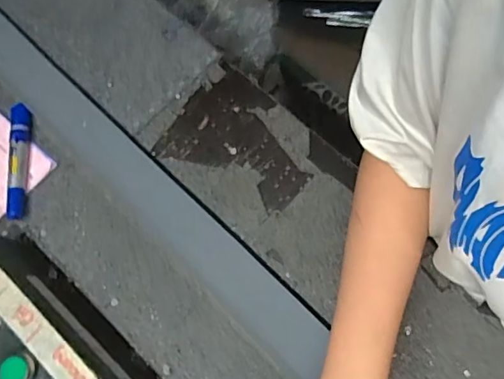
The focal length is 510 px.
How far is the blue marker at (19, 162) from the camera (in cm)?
56.4
